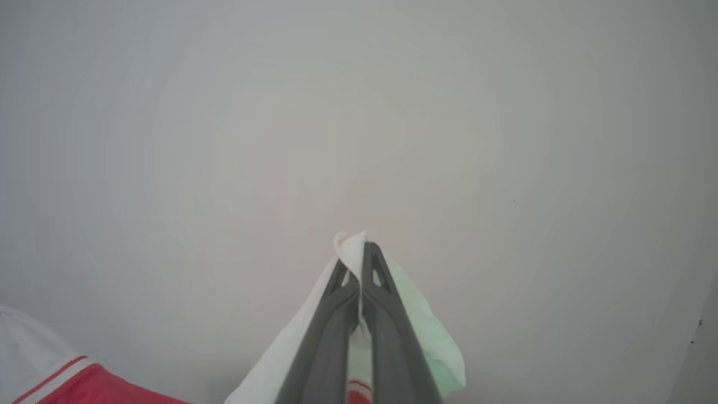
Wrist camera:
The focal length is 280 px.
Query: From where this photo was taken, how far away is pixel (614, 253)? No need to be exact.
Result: 34 cm
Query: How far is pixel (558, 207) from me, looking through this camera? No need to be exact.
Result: 34 cm
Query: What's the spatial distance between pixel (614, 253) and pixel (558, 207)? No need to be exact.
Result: 9 cm
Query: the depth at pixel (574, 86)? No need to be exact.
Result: 32 cm
